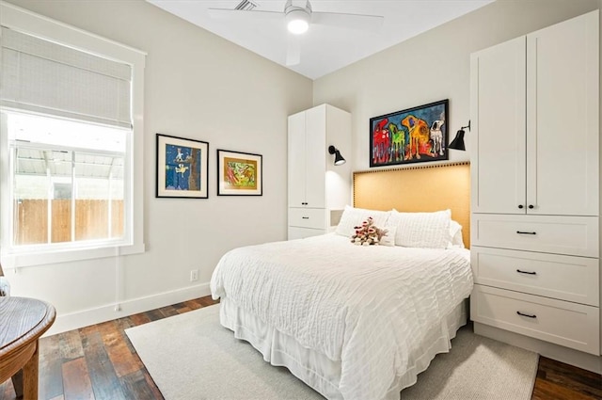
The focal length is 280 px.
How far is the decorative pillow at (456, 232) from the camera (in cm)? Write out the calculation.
Edges: (457, 221), (456, 247)
True size ≈ 25.2 cm
Size in the image = √((457 - 456)² + (247 - 221)²) = 26 px
Depth = focal length × true size / size in the image = 280 × 25.2 / 26 = 271.4 cm
